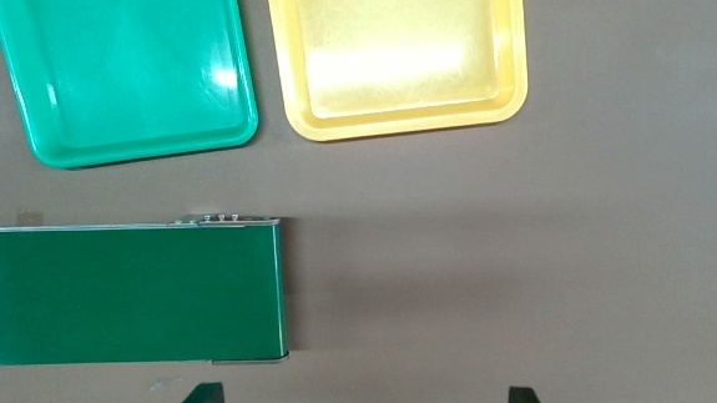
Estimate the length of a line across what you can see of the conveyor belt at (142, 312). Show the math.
Actual size ≈ 14.9 cm
Opposite edges: (141, 225), (144, 361)
Apparent size = √((144 − 141)² + (361 − 225)²) = 136 px
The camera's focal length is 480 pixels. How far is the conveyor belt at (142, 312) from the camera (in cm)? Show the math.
Depth = focal length × actual size ÷ apparent size = 480 × 14.9 ÷ 136 = 52.6 cm
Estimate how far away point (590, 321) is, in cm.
60.3
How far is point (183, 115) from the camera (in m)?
0.542
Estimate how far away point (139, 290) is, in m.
0.510
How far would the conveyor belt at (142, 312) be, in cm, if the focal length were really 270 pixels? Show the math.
Depth = focal length × actual size ÷ apparent size = 270 × 14.9 ÷ 136 = 29.6 cm
